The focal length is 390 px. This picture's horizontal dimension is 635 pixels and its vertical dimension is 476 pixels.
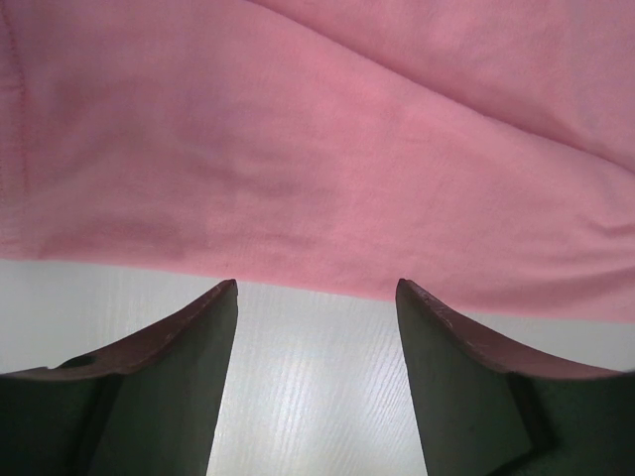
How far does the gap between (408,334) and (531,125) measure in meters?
0.128

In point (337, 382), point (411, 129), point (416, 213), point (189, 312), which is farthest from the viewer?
point (337, 382)

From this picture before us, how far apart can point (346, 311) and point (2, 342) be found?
15.9 cm

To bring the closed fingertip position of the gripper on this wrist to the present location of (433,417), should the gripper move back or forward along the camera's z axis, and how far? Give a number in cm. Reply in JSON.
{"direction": "back", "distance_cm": 4.6}

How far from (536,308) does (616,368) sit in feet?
0.459

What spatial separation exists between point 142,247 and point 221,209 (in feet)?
0.121

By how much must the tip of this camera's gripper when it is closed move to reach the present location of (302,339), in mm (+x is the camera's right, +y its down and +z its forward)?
(-8, 36, 63)

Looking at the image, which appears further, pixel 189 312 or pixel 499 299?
pixel 499 299

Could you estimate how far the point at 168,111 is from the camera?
14.2cm

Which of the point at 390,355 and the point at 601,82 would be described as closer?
the point at 601,82

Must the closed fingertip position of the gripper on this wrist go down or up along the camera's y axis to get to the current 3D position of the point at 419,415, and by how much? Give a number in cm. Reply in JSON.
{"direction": "down", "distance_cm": 3.6}

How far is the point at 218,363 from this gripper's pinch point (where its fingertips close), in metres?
0.046

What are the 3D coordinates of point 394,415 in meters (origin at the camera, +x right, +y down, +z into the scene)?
(0.051, 0.121, 0.269)

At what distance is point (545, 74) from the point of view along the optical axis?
0.177 m

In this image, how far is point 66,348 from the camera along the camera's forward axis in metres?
0.176

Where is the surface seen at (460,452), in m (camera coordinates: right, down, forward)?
(0.030, 0.046, 0.083)

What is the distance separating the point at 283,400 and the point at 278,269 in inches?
3.65

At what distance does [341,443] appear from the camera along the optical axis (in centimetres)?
26.8

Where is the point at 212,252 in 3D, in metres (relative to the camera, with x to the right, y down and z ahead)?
(-0.048, 0.005, 0.174)

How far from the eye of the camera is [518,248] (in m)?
0.225

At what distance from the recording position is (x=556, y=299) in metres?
0.256

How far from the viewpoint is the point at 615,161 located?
0.215 metres

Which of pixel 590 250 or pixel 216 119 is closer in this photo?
pixel 216 119

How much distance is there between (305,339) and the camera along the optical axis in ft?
0.699

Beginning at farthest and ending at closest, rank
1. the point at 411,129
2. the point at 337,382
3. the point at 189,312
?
the point at 337,382, the point at 411,129, the point at 189,312

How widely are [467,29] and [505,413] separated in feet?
0.499

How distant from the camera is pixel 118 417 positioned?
0.204 feet
